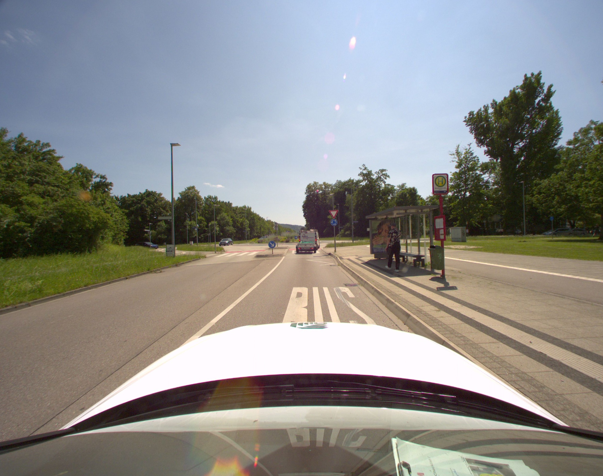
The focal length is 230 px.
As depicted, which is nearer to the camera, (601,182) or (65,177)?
(601,182)

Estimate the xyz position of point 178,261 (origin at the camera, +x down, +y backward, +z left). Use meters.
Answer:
(1.65, -15.39, 8.65)

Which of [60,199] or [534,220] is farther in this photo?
[534,220]

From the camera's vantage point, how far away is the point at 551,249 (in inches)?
456

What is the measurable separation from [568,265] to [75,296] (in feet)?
52.0

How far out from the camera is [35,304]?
242 inches

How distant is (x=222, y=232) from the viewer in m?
76.0

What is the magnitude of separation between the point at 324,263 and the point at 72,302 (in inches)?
405

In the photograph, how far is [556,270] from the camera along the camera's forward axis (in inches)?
265

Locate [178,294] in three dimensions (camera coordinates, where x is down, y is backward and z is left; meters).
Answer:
(1.60, -6.30, 3.57)

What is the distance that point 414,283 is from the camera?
20.0 ft

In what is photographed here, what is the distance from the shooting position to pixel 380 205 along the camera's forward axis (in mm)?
60609

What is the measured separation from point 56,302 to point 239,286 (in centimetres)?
503

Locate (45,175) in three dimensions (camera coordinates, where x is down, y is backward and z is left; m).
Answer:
(-5.32, -19.70, 22.73)

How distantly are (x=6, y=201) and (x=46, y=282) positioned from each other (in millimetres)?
16580

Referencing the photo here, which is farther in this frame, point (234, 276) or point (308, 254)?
point (308, 254)

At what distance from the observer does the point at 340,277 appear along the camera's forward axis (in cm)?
858

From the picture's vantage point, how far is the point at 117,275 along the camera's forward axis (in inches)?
387

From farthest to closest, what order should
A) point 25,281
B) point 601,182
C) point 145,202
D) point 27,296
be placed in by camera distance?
point 145,202 > point 601,182 > point 25,281 > point 27,296

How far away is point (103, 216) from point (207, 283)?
18897mm

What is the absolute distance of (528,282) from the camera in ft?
18.0

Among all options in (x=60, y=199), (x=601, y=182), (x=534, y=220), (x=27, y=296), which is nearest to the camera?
(x=27, y=296)

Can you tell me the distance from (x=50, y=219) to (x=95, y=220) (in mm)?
2453
